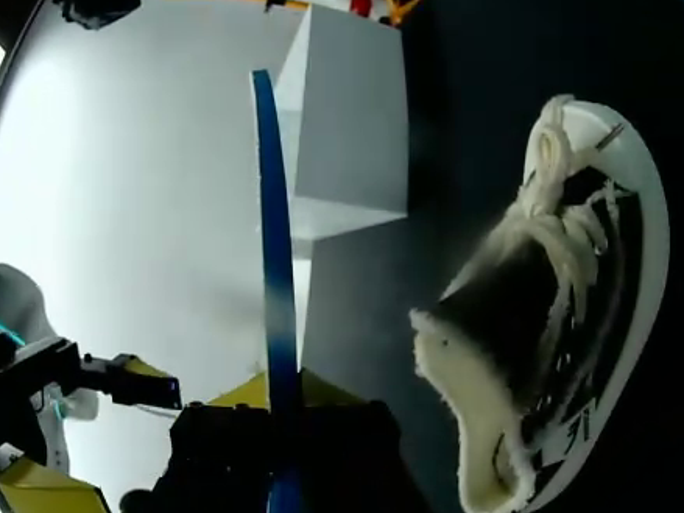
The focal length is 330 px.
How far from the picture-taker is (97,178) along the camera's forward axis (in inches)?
49.11

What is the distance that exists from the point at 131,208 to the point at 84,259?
1.166 ft

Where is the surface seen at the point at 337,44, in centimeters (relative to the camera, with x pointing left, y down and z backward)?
(-0.4, -27.2, -36.4)

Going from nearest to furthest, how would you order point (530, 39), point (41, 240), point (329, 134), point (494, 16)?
point (530, 39) → point (494, 16) → point (329, 134) → point (41, 240)

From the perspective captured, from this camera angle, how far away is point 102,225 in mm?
1267

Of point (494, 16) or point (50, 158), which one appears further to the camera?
point (50, 158)

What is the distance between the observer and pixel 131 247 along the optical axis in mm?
1329

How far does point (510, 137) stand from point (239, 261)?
4.711ft

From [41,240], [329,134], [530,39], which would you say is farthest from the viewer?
[41,240]

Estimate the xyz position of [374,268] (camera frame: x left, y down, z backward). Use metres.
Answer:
(-0.046, 0.017, -0.458)

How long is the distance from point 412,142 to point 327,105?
11.2 cm

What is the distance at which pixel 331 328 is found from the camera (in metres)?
0.591

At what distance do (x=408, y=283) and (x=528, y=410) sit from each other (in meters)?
0.273

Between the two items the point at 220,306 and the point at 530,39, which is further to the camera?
the point at 220,306

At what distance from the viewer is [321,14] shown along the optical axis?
35.8cm

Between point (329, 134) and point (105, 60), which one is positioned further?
point (105, 60)

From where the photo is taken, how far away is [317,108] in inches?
13.74

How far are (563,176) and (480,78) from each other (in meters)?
0.196

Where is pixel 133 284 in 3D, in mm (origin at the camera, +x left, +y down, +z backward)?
(980, 136, -1334)

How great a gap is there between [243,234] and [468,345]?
1.512m

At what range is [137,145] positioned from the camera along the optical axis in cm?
132.1

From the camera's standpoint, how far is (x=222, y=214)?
1489mm

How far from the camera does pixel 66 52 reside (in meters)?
1.105
